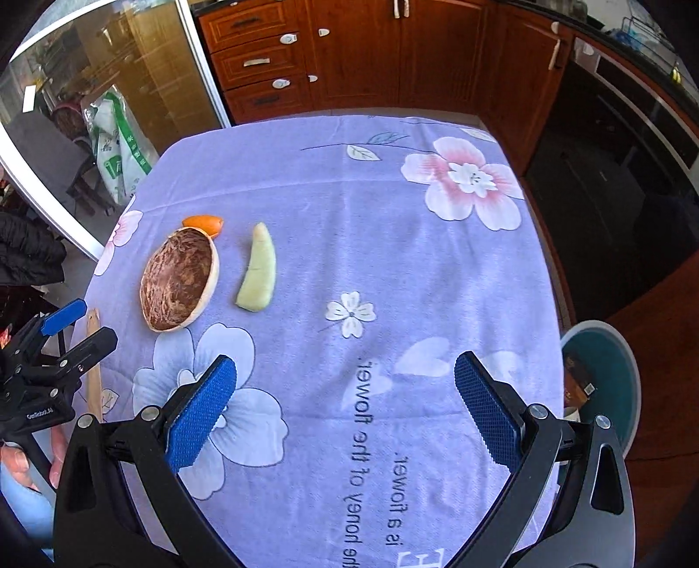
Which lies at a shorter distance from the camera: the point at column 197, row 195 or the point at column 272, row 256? the point at column 272, row 256
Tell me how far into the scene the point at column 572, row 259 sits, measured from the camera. 57.0 cm
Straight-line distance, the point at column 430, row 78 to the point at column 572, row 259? 94.4 cm
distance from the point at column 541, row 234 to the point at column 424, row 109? 80.3 cm
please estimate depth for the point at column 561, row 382 17.0 cm
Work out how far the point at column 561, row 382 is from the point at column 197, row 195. 46.0 cm
